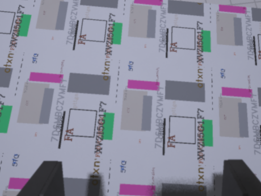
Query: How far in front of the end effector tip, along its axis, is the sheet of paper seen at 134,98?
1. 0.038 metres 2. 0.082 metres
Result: 2
